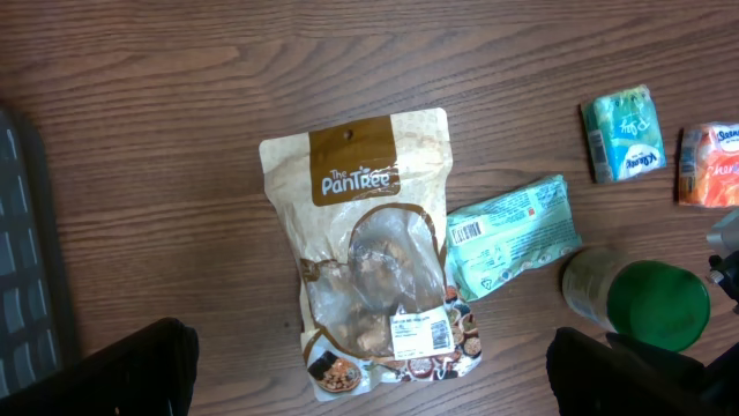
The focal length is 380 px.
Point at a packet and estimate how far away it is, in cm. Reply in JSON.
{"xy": [355, 173], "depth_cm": 29.0}
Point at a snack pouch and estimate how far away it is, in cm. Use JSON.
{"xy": [709, 155], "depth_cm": 33.2}
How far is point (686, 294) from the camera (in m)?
0.27
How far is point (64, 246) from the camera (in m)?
0.30
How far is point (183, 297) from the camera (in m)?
0.32
